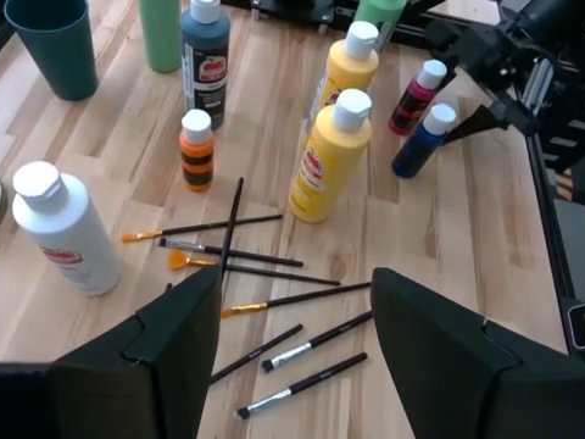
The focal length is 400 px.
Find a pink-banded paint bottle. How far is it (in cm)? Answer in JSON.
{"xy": [423, 87], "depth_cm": 46.5}
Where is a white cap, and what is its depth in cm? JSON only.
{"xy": [352, 104], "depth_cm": 31.4}
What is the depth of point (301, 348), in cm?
37.2
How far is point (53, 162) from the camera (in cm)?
44.5
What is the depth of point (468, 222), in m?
0.473
